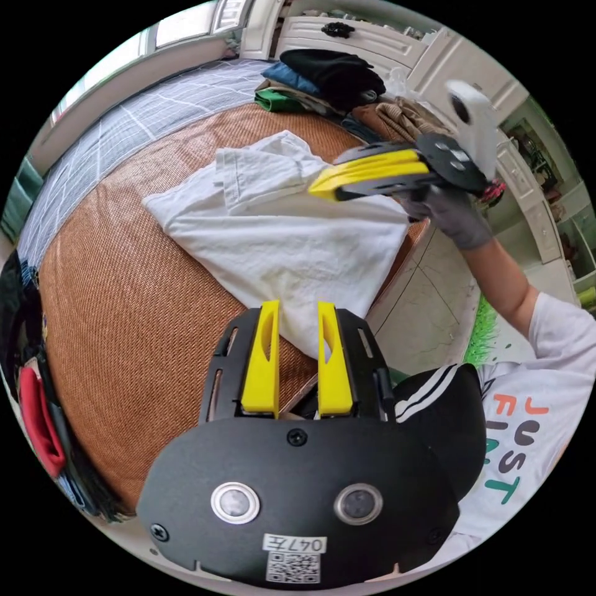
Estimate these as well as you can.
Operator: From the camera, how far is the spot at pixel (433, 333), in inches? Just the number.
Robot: 66.6
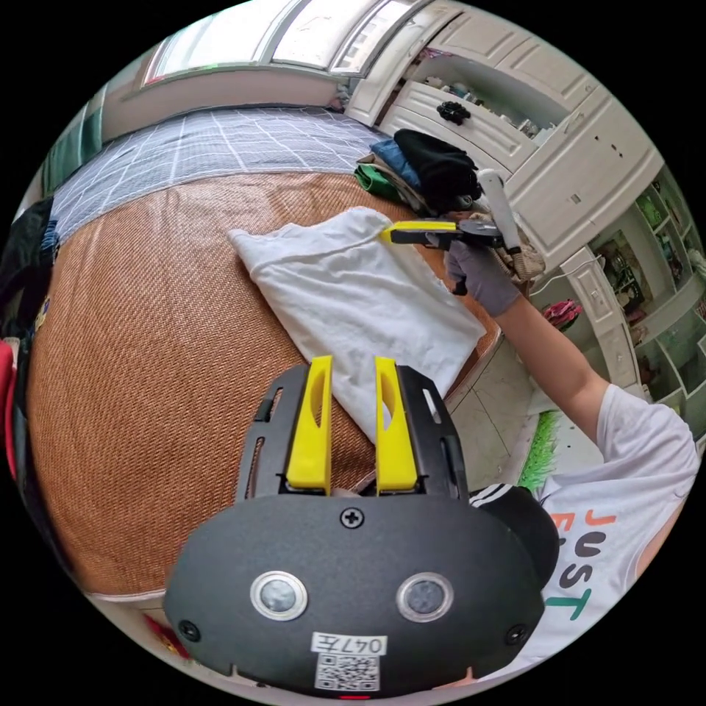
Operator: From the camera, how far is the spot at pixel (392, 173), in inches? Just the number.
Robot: 34.7
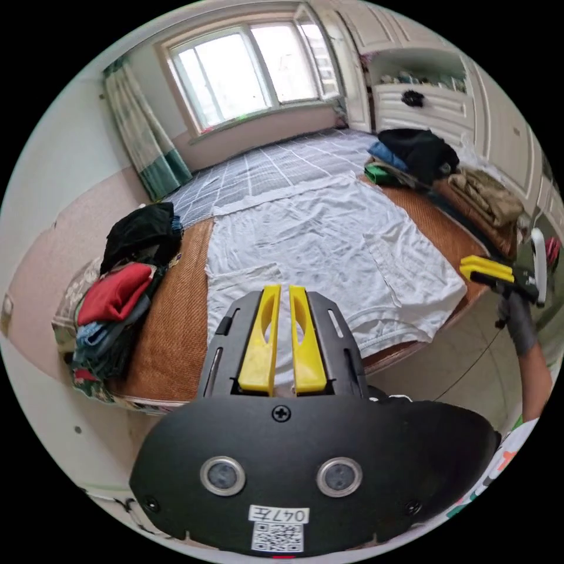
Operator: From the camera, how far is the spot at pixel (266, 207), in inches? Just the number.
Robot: 42.9
